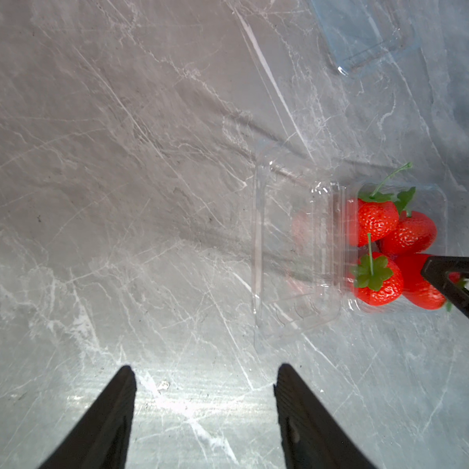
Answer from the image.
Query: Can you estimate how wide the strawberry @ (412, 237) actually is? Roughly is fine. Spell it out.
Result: three centimetres
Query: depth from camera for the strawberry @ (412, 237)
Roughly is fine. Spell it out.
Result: twenty-one centimetres
